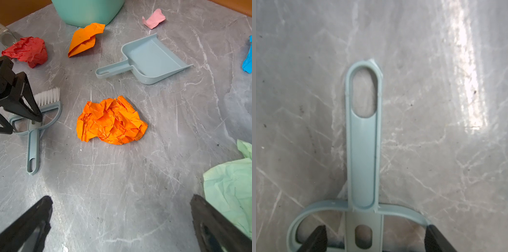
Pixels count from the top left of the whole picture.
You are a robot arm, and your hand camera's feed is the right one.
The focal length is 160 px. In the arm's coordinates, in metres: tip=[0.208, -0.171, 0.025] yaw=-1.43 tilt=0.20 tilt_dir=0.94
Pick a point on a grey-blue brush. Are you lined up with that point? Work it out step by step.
Grey-blue brush: pixel (363, 150)
Going straight down, the gripper lands at: (377, 219)
Gap right in the picture ~ -0.009 m
Gap up in the picture ~ 0.043 m
Picture right, in the arm's axes = (cos(yaw), sin(yaw)) = (cos(-1.43), sin(-1.43)) = (0.140, -0.990)
Picture up, in the arm's axes = (-sin(yaw), cos(yaw)) = (0.990, 0.140)
Move = gap right * picture right + gap up * picture up = -0.009 * (0.140, -0.990) + 0.043 * (0.990, 0.140) = (0.041, 0.015) m
Target = tip + move = (0.208, -0.171) + (0.041, 0.015) = (0.249, -0.156) m
Distance to move = sqrt(0.041**2 + 0.015**2) = 0.044 m
Lined up (within 0.02 m)? 0.044 >= 0.02, so no
